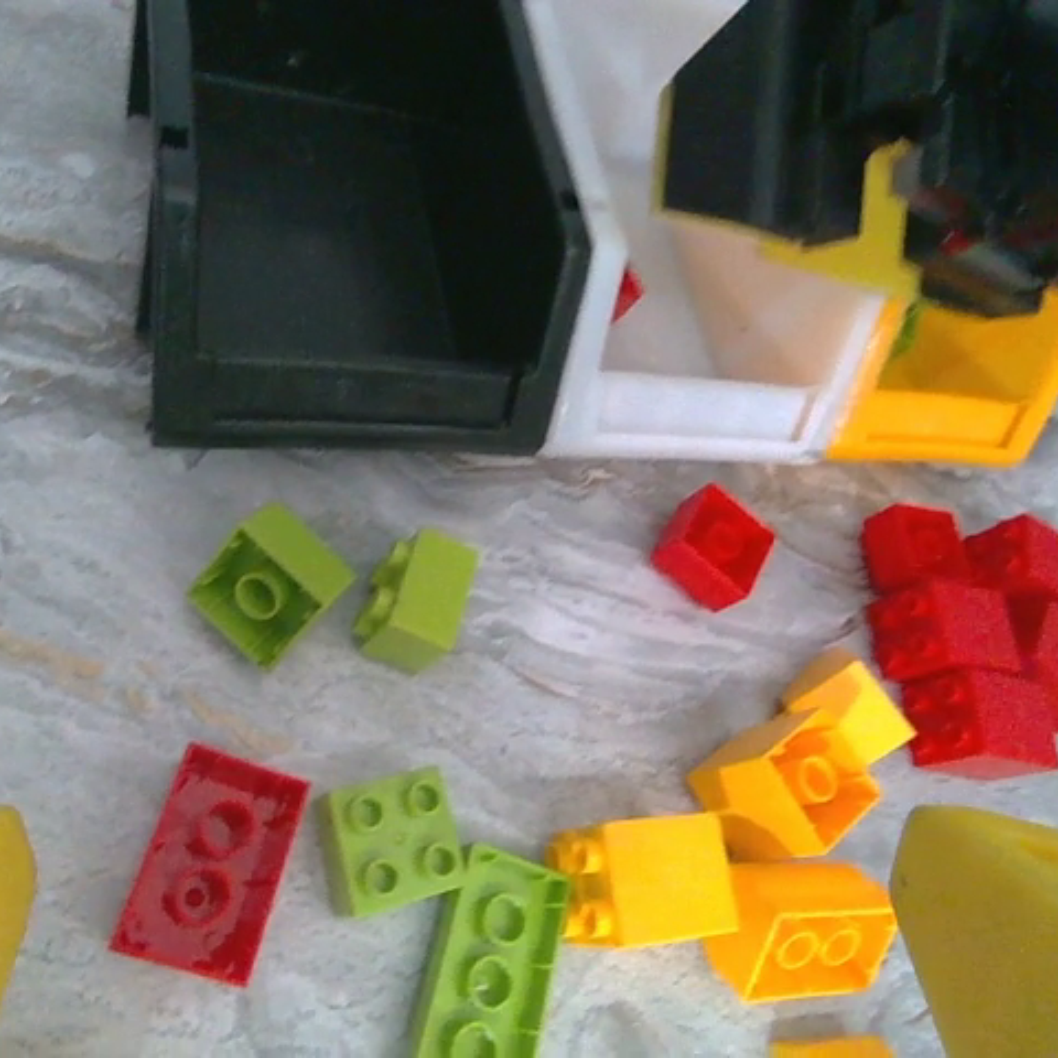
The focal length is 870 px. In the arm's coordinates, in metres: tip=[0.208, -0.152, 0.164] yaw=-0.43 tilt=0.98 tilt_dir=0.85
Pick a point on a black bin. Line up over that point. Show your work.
Black bin: pixel (351, 243)
Where the gripper would land: (243, 915)
Gap right in the image ≈ 0.017 m
Gap up in the image ≈ 0.228 m
Image right, in the arm's axes = (cos(yaw), sin(yaw)) = (cos(-0.43), sin(-0.43)) = (0.909, -0.417)
Image up, in the arm's axes = (-sin(yaw), cos(yaw)) = (0.417, 0.909)
Move = gap right × image right + gap up × image up = 0.017 × (0.909, -0.417) + 0.228 × (0.417, 0.909) = (0.111, 0.200) m
New position = tip + move = (0.208, -0.152) + (0.111, 0.200) = (0.319, 0.048) m
Length of the move = √(0.111² + 0.200²) = 0.229 m
Already lined up (within 0.02 m)? 0.229 ≥ 0.02, so no
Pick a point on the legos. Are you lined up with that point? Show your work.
Legos: pixel (792, 783)
Where the gripper would land: (243, 915)
Gap right in the image ≈ 0.153 m
Gap up in the image ≈ 0.038 m
Image right, in the arm's axes = (cos(yaw), sin(yaw)) = (cos(-0.43), sin(-0.43)) = (0.909, -0.417)
Image up, in the arm's axes = (-sin(yaw), cos(yaw)) = (0.417, 0.909)
Move = gap right × image right + gap up × image up = 0.153 × (0.909, -0.417) + 0.038 × (0.417, 0.909) = (0.155, -0.029) m
New position = tip + move = (0.208, -0.152) + (0.155, -0.029) = (0.363, -0.181) m
Length of the move = √(0.155² + (-0.029)²) = 0.158 m
Lined up (within 0.02 m)? 0.158 ≥ 0.02, so no
